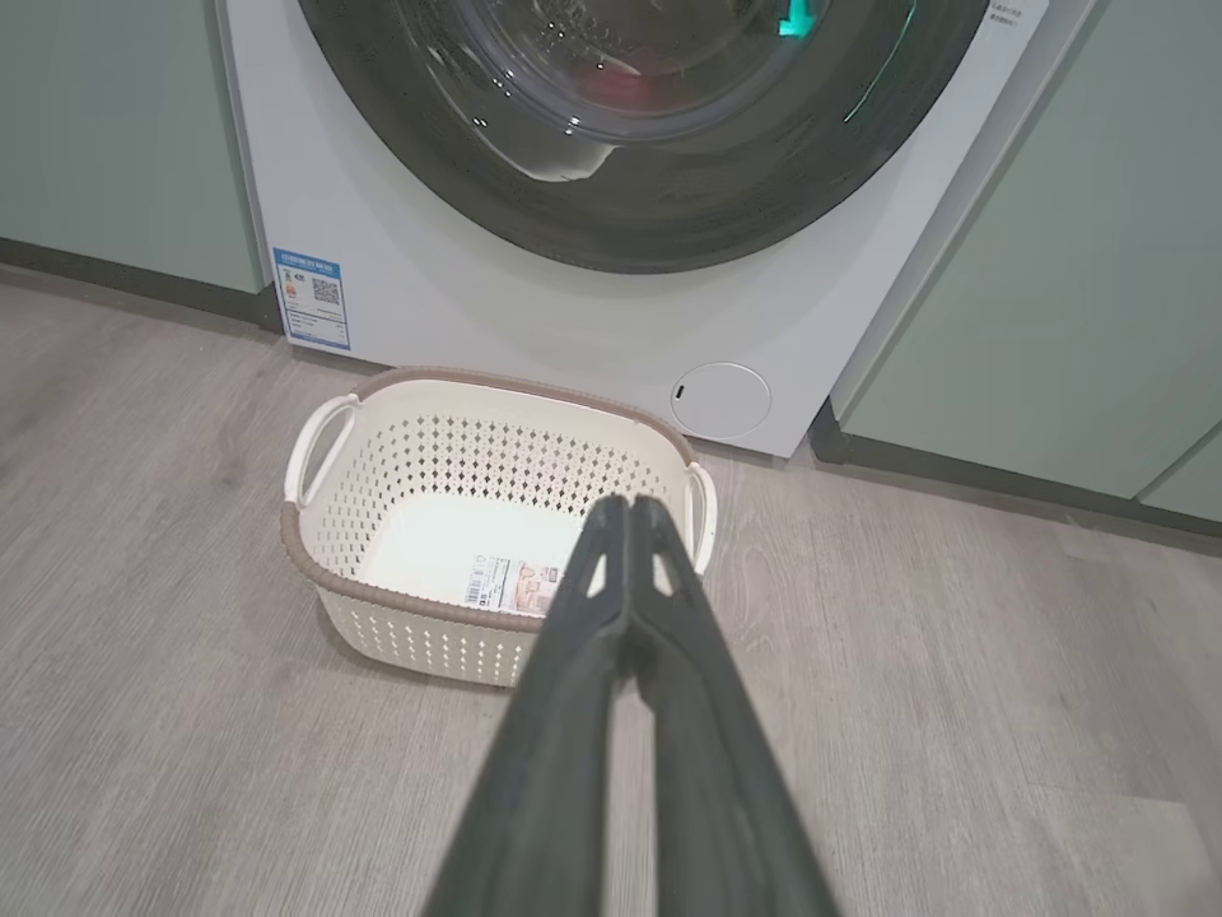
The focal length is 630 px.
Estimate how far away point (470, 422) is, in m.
0.594
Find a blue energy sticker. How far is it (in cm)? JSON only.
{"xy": [309, 275], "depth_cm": 65.8}
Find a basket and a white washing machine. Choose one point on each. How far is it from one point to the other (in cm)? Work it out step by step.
Basket: at (474, 460), depth: about 61.9 cm
White washing machine: at (597, 192), depth: about 52.7 cm
Difference in the image plane: about 26.2 cm
Depth difference = 61.9 - 52.7 = 9.2 cm
Straight-line distance = sqrt(difference in the image plane^2 + depth difference^2) = sqrt(26.2^2 + 9.2^2) = 27.8 cm
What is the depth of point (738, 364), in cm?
68.6
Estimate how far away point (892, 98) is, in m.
0.450
